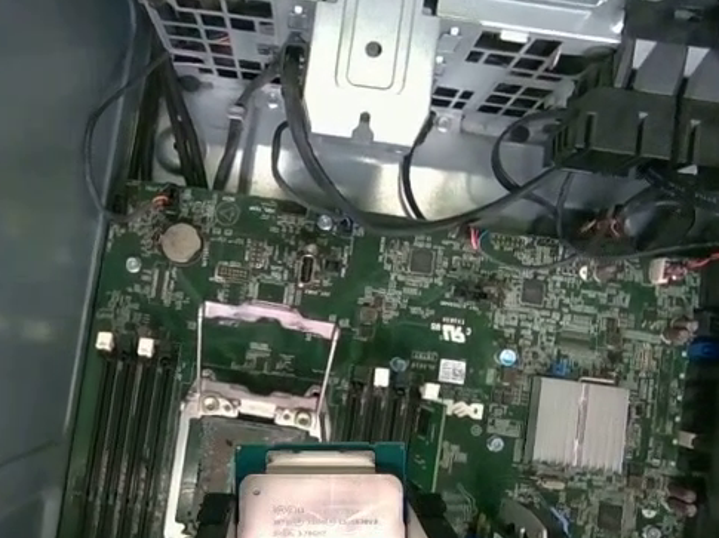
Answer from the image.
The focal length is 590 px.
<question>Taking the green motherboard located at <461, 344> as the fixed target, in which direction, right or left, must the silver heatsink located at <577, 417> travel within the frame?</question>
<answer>left</answer>
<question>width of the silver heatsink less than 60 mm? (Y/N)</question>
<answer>Y</answer>
